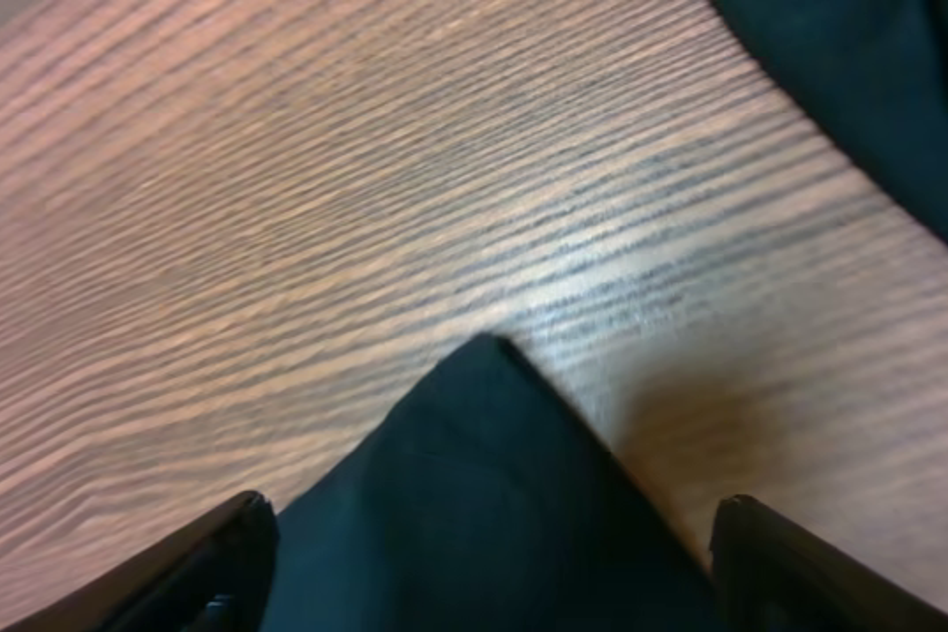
Input: up or down, tool frame, gripper line to the dark cloth at pixel [924, 78], how far
Give it in mm. A rough figure will do. Reply in plain English.
Output: Moving 67 mm up aligns it.
Input: From the jaws, how far left or right is the dark cloth at pixel [924, 78], in mm? A rough figure will do. Reply in plain English.
Output: 86 mm right.
Input: Ignoring left-right and up-down, how far ahead of the fingers along the gripper's axis is the dark cloth at pixel [924, 78], in mm? A rough figure will do. Reply in plain English.
Output: It's 52 mm.
